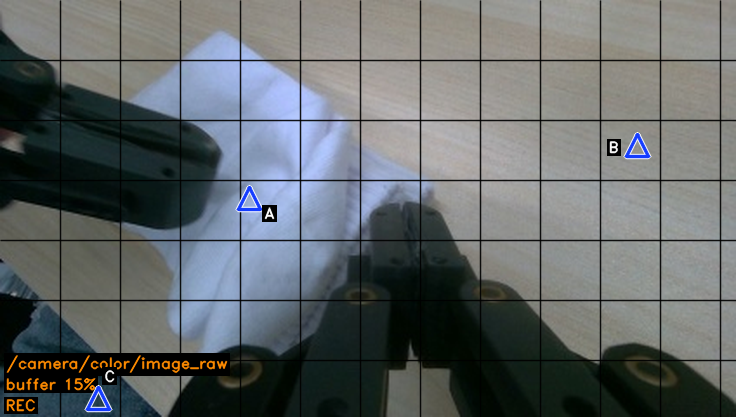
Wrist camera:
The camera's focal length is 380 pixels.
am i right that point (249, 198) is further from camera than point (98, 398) no
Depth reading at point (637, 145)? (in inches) 4.6
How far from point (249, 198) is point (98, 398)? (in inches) 7.5
